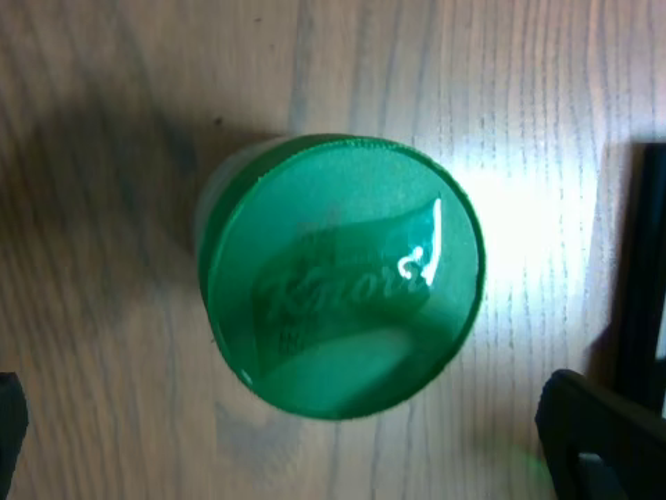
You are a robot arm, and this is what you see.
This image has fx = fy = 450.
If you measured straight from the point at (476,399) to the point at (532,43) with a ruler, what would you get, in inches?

Best guess: 6.4 inches.

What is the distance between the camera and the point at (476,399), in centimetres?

22.7 centimetres, roughly.

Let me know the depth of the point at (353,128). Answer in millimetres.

Maybe 180 millimetres.

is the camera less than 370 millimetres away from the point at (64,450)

Yes

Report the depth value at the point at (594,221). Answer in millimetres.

Somewhere near 225 millimetres.

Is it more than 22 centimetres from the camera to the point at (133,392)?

No

